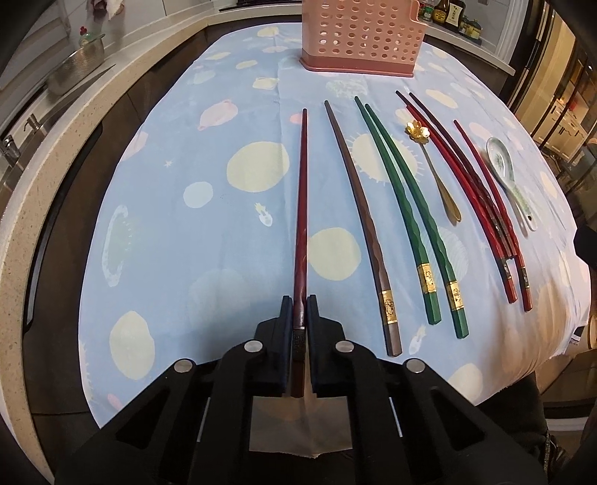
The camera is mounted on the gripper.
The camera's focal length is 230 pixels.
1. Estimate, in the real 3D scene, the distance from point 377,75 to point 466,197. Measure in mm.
227mm
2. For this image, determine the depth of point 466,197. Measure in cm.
16.5cm
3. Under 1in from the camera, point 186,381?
no
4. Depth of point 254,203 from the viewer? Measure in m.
0.157m
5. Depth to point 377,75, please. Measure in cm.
25.8cm
